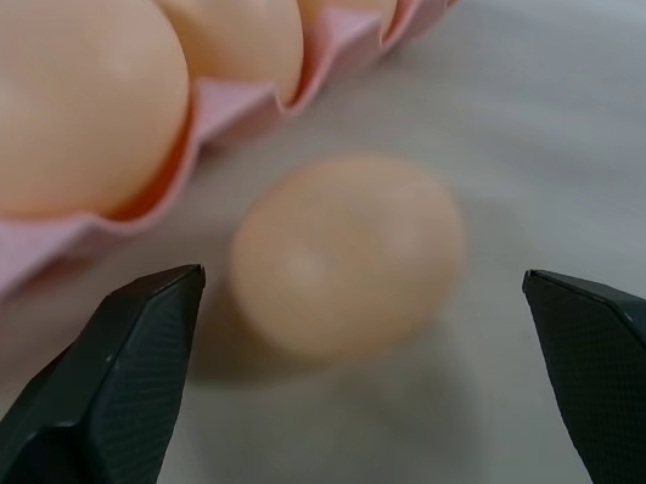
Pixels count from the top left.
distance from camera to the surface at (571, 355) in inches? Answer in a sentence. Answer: The camera is separated from the surface at (571, 355) by 3.3 inches.
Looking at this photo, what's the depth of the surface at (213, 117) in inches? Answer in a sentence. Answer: The surface at (213, 117) is at a depth of 3.7 inches.
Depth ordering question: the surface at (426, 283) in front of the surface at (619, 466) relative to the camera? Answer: No
